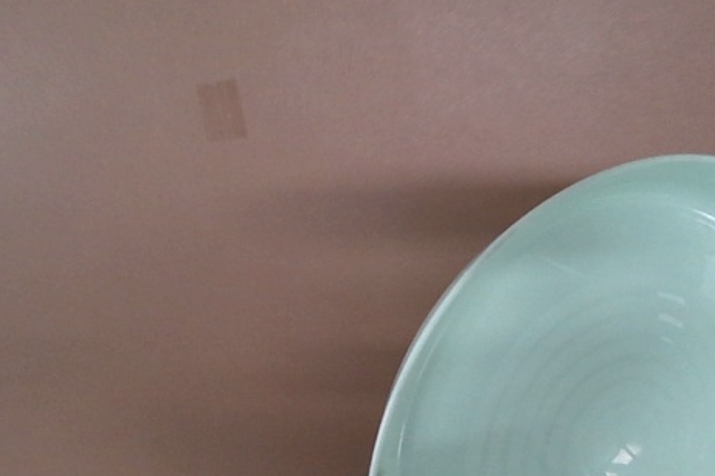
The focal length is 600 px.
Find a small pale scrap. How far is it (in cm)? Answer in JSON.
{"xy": [222, 113], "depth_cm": 30.3}
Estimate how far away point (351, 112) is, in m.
0.29
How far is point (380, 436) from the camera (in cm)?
14.6
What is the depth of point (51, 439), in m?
0.38
